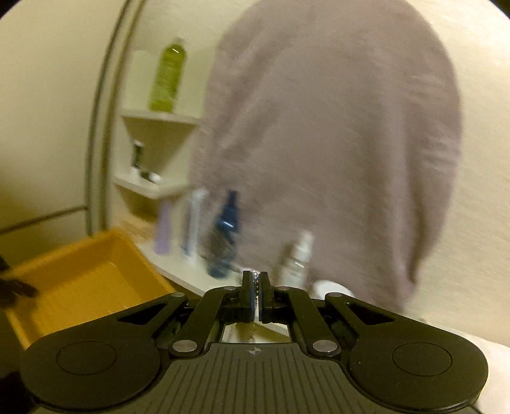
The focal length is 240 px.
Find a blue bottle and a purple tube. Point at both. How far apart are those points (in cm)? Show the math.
Blue bottle: at (223, 235), depth ≈ 37.1 cm
Purple tube: at (163, 227), depth ≈ 40.6 cm
Difference across the image ≈ 11.5 cm
Depth difference = 40.6 - 37.1 = 3.5 cm
Total distance = √(difference across the image² + depth difference²) = √(11.5² + 3.5²) = 12.0 cm
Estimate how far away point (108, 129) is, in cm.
47.7
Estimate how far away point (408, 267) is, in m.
0.305
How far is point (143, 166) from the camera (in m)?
0.445
